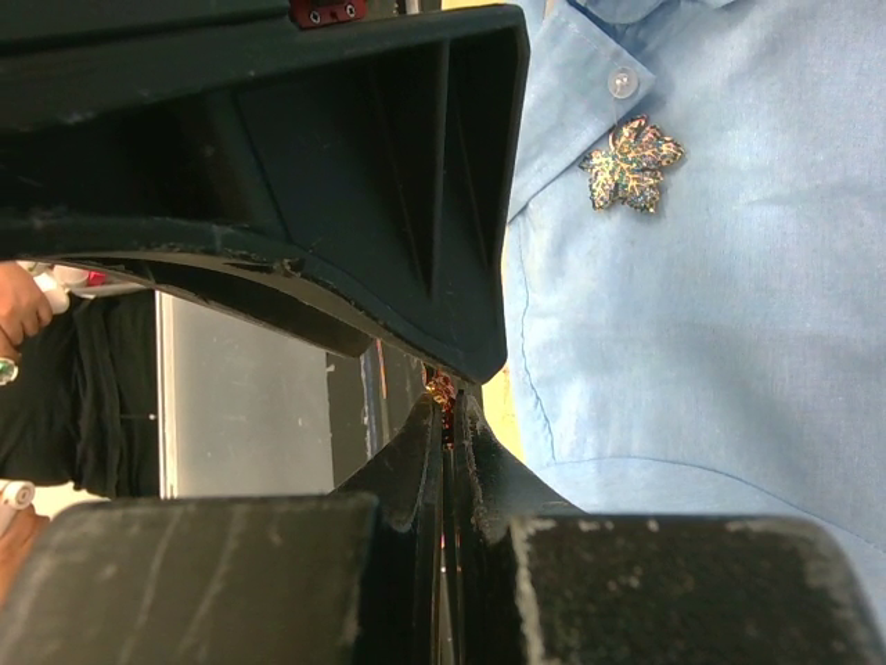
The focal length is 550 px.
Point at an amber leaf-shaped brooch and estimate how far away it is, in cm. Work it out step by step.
Position in the image: (626, 172)
Endpoints: (599, 210), (660, 132)
Size in the image = √((660 − 599)² + (210 − 132)²) = 99 px
Actual size ≈ 3.8 cm
Distance = focal length × actual size / size in the image = 550 × 3.8 / 99 = 21.1 cm
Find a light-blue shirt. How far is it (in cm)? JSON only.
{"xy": [697, 342], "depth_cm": 20.5}
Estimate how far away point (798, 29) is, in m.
0.175
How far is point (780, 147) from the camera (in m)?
0.183
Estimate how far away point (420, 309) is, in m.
0.109
